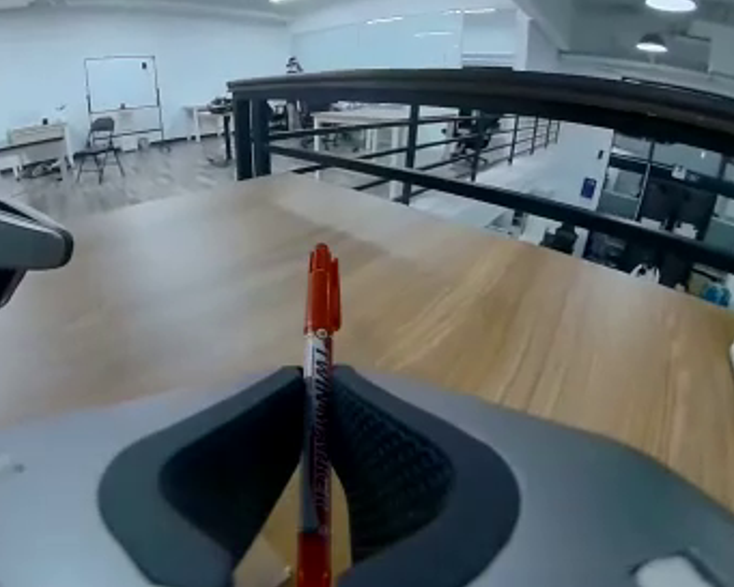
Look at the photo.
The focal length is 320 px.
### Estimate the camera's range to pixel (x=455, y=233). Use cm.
51.7 cm.

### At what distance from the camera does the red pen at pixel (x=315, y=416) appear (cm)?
11.4 cm.

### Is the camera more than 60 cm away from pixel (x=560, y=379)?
No.

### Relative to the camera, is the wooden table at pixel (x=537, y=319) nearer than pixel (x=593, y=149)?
Yes.

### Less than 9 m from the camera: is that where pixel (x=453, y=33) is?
Yes.

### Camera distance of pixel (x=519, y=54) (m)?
3.630 m.

